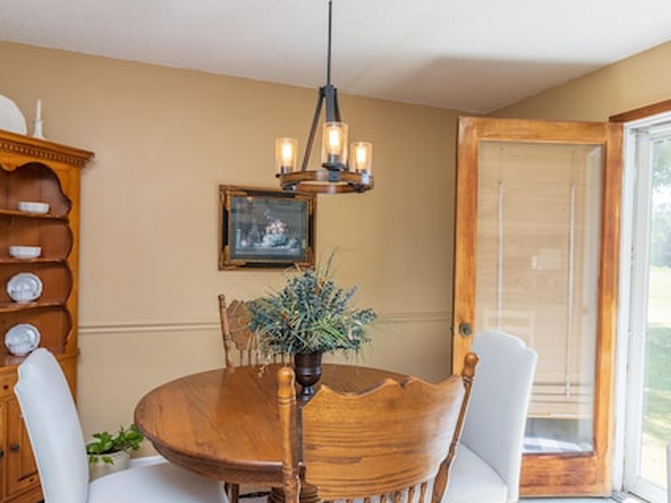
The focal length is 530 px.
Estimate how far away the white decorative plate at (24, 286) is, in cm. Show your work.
Edge pixels: (5, 288), (43, 288)
True size ~ 20.2 cm
Size in pixels = 43 - 5 = 38 px
Depth = focal length * true size / size in pixels = 530 * 20.2 / 38 = 281.7 cm
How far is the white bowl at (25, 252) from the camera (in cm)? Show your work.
Edge pixels: (9, 252), (42, 252)
True size ~ 17.1 cm
Size in pixels = 42 - 9 = 33 px
Depth = focal length * true size / size in pixels = 530 * 17.1 / 33 = 274.6 cm
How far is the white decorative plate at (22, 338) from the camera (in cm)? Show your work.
Edge pixels: (4, 340), (40, 340)
True size ~ 19.3 cm
Size in pixels = 40 - 4 = 36 px
Depth = focal length * true size / size in pixels = 530 * 19.3 / 36 = 284.1 cm
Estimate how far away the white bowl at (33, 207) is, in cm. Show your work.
Edge pixels: (17, 206), (49, 209)
True size ~ 16.8 cm
Size in pixels = sqrt((49 - 17)**2 + (209 - 206)**2) = 32 px
Depth = focal length * true size / size in pixels = 530 * 16.8 / 32 = 278.2 cm
